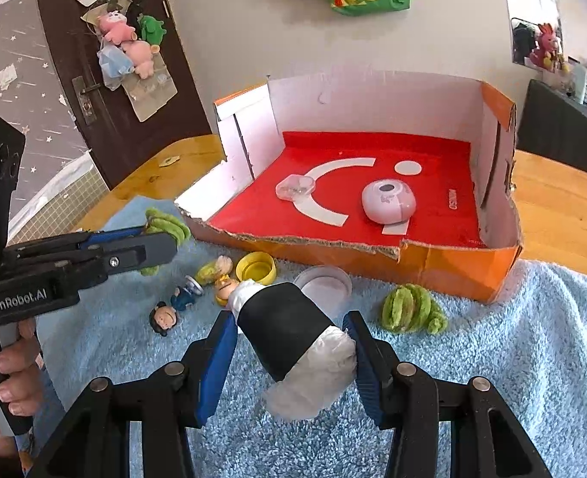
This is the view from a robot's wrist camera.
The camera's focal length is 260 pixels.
Question: Tell me: the orange cardboard box at (453, 268) or the spot at pixel (134, 302), which is nearer the camera?
Answer: the orange cardboard box at (453, 268)

Question: Distance of the spot at pixel (239, 33) from the lens?
Answer: 1077 millimeters

